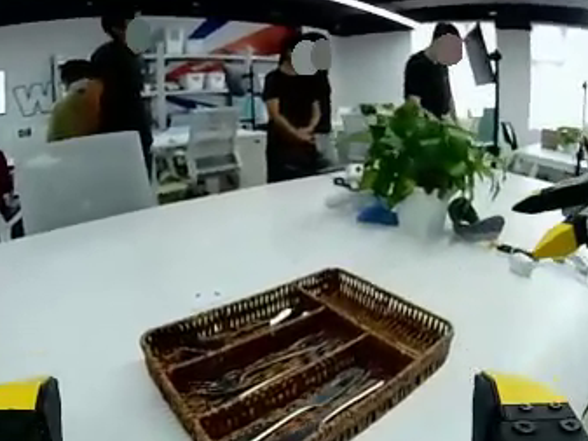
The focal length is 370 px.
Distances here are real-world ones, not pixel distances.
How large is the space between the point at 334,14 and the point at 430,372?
644.3 cm

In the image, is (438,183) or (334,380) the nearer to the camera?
(334,380)

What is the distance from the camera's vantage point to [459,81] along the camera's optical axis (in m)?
4.706

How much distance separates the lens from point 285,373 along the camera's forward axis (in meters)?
0.442

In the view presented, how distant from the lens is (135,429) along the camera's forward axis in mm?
343

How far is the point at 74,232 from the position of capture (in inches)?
39.52

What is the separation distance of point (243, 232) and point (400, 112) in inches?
21.01

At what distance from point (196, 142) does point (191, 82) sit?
2827 millimetres

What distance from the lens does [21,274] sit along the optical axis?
0.712m

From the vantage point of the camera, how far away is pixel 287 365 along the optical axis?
461 millimetres

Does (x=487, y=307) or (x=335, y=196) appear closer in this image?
(x=487, y=307)

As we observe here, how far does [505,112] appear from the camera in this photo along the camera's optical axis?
4.624 metres

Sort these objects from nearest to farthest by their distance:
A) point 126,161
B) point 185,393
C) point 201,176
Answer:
point 185,393 < point 126,161 < point 201,176

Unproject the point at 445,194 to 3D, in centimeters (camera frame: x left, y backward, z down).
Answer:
(-37.0, -84.2, -6.3)

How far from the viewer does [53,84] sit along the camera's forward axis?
4.079 m

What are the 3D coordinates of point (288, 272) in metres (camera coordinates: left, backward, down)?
(0.010, -0.744, 0.106)

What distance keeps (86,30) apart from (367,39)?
177.85 inches

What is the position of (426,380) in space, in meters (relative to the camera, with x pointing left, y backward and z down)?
(-0.177, -0.428, 0.206)

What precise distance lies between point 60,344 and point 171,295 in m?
0.233

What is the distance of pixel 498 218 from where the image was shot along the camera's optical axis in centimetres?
81.3

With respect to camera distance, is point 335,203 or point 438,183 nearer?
point 438,183

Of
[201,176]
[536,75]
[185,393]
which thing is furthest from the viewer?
[536,75]

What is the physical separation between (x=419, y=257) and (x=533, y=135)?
16.081 feet
